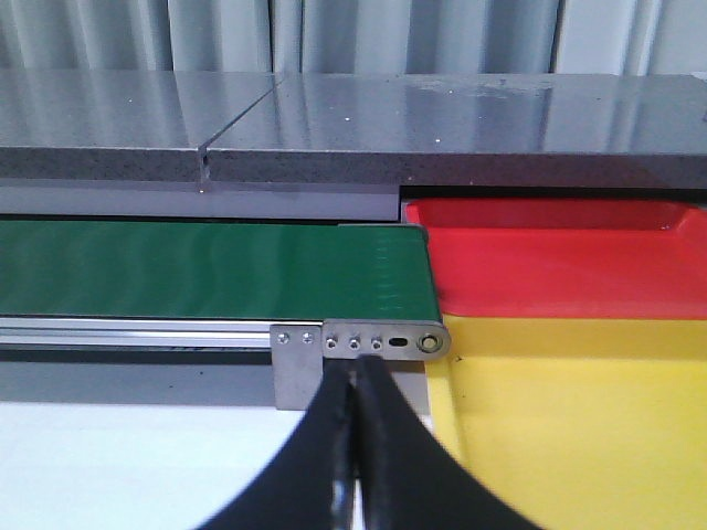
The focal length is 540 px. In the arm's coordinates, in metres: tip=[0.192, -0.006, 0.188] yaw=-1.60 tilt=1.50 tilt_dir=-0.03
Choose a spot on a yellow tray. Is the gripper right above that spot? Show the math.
Yellow tray: pixel (574, 420)
Spot straight below the gripper: below the picture
Gap right in the picture ≈ 0.133 m
Gap up in the picture ≈ 0.186 m
Picture right, in the arm's axes = (cos(yaw), sin(yaw)) = (cos(-1.60), sin(-1.60)) = (-0.029, -1.000)
Picture up, in the arm's axes = (-sin(yaw), cos(yaw)) = (1.000, -0.029)
Move = gap right × picture right + gap up × picture up = 0.133 × (-0.029, -1.000) + 0.186 × (1.000, -0.029) = (0.182, -0.138) m
New position = tip + move = (0.192, -0.006) + (0.182, -0.138) = (0.374, -0.144) m
Length of the move = √(0.182² + (-0.138)²) = 0.228 m
Lined up (within 0.02 m)? 0.228 ≥ 0.02, so no
